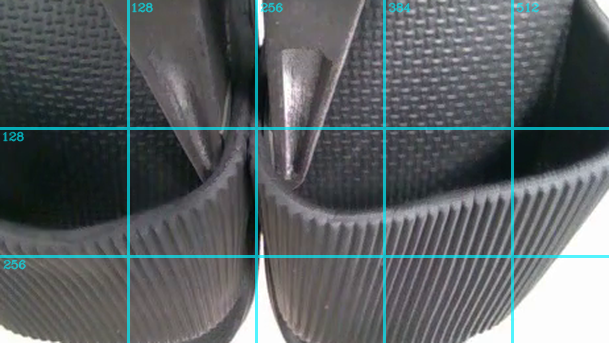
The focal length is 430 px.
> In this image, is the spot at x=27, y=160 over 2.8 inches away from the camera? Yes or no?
Yes
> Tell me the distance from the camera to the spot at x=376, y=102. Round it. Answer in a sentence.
It's roughly 6 inches from the lens.
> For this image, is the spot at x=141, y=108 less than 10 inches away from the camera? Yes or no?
Yes
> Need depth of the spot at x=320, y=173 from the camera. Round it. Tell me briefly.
Approximately 6 inches.
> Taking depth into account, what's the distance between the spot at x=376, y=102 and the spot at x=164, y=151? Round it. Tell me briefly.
Roughly 3 inches in a straight line.
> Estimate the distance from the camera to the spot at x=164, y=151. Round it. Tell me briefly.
Looks like 6 inches.
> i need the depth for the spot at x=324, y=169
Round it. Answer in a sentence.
It's about 6 inches away.
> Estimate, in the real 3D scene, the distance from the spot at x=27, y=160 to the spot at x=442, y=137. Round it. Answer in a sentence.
My estimate is 6 inches.
